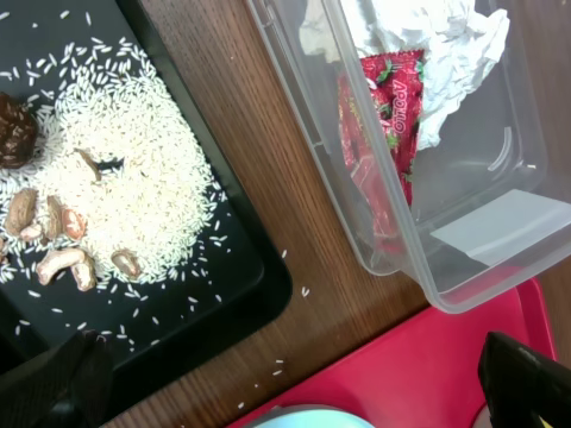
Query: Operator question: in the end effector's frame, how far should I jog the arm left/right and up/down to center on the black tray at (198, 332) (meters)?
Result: Left: 0.070 m, down: 0.124 m
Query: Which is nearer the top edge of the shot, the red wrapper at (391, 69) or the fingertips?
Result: The red wrapper at (391, 69)
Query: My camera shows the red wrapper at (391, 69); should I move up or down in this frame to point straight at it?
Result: Up
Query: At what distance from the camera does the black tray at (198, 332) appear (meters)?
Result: 0.276 m
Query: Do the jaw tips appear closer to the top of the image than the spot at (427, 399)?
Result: Yes
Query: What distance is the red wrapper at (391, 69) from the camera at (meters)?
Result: 0.251 m
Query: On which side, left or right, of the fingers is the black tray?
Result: Left
